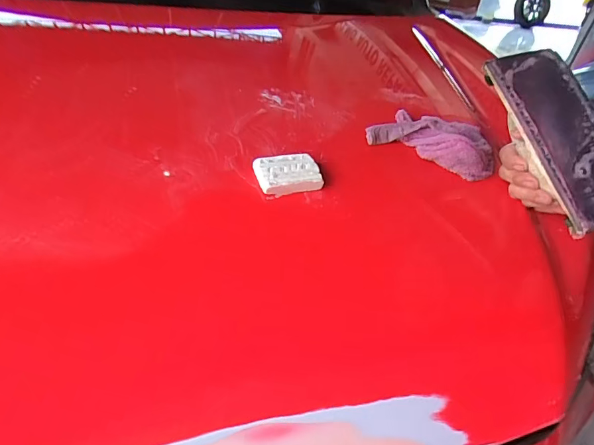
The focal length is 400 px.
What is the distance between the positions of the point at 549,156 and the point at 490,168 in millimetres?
107

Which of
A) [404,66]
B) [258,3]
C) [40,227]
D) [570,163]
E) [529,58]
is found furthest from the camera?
[404,66]

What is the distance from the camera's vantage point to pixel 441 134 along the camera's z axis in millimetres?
527

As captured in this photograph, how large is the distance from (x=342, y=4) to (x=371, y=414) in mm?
834

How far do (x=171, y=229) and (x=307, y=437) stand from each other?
0.754 ft

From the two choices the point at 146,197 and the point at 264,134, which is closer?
the point at 146,197

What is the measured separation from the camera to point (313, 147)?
1.673 ft

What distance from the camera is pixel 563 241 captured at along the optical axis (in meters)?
0.53

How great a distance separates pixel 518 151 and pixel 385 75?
2119mm

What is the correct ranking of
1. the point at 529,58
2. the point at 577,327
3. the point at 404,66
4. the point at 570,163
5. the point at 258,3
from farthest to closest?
1. the point at 404,66
2. the point at 258,3
3. the point at 577,327
4. the point at 529,58
5. the point at 570,163

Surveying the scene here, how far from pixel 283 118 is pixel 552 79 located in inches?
12.97

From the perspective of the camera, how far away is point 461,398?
549 millimetres

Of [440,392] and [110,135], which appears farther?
[440,392]

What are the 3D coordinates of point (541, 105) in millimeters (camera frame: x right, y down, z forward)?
(282, -134, 460)

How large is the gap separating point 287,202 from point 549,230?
0.36 metres

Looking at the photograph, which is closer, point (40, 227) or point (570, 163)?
point (40, 227)

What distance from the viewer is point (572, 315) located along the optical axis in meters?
0.54

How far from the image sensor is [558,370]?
1.764 ft

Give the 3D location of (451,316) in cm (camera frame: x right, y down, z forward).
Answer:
(21.4, 13.0, 55.7)

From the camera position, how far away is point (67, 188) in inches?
15.99

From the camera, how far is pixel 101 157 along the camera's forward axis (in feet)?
1.44

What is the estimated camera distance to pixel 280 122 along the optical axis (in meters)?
0.52

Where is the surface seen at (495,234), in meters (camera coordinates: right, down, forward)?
(0.267, 0.016, 0.539)
